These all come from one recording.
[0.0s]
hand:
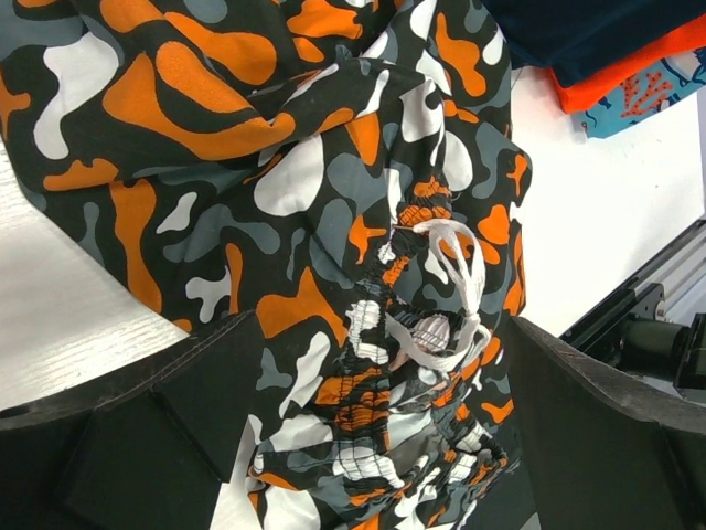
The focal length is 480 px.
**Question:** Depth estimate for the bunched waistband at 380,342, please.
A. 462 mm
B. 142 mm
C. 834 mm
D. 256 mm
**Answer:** D

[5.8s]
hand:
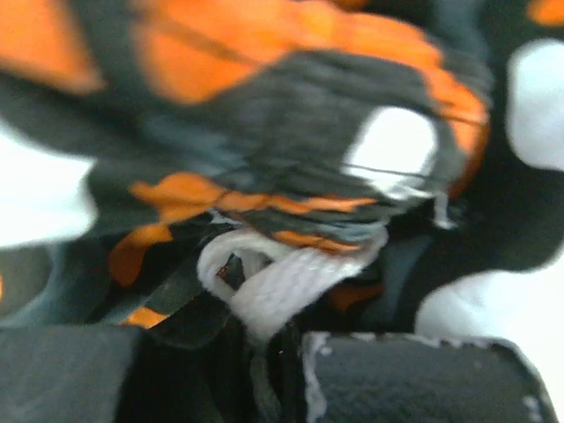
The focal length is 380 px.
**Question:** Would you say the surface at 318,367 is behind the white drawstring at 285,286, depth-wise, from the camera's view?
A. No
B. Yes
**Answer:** A

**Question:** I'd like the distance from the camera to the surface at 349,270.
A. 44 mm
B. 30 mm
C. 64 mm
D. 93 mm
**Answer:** D

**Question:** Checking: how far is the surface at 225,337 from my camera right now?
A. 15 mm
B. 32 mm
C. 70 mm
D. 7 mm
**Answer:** C

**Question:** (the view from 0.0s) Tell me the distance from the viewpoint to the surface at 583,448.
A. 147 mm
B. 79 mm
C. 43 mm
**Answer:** B

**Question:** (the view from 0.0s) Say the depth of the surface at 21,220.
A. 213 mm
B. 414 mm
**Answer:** A

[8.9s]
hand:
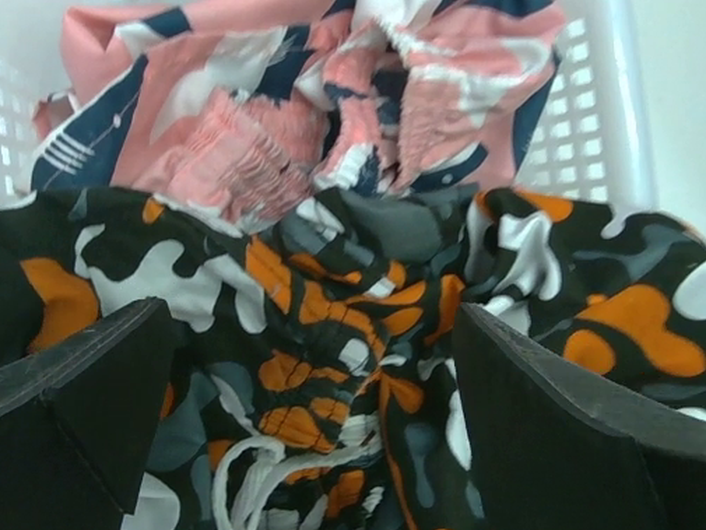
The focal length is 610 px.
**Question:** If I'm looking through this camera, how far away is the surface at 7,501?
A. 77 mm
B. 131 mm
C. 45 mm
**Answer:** A

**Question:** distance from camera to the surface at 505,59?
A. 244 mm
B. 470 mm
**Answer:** A

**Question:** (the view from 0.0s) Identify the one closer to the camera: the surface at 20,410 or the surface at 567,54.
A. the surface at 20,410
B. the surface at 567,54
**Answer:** A

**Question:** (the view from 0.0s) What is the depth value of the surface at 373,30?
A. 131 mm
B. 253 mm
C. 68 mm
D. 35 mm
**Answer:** B

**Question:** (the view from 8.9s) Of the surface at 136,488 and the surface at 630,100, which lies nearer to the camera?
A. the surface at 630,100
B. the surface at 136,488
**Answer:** B

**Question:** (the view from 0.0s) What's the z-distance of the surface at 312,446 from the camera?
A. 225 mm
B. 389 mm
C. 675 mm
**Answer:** A

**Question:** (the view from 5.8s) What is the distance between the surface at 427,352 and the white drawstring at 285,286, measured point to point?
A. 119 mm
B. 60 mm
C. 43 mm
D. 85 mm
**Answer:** B

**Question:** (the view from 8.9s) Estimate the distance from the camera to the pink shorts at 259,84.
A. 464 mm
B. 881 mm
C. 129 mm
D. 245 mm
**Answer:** D

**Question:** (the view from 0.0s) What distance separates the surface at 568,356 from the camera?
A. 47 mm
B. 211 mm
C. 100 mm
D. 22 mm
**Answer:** C

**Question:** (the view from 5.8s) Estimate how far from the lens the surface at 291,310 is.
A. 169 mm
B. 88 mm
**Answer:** B

